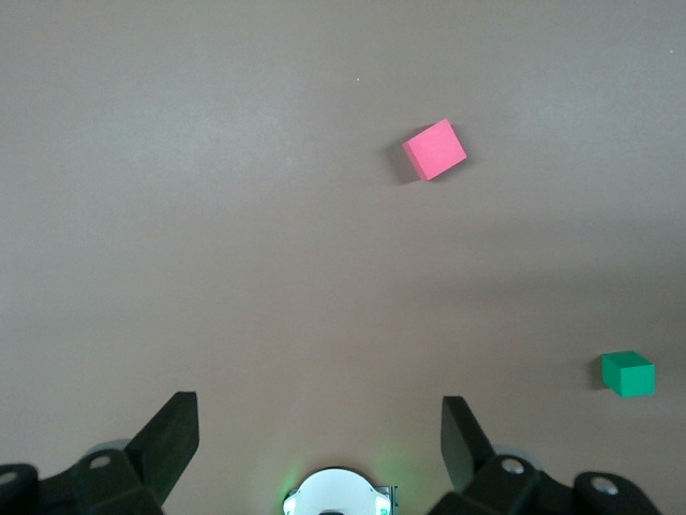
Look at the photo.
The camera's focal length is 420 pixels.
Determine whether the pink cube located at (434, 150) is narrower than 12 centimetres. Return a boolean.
true

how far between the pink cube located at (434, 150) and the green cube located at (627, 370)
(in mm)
approximately 442 millimetres

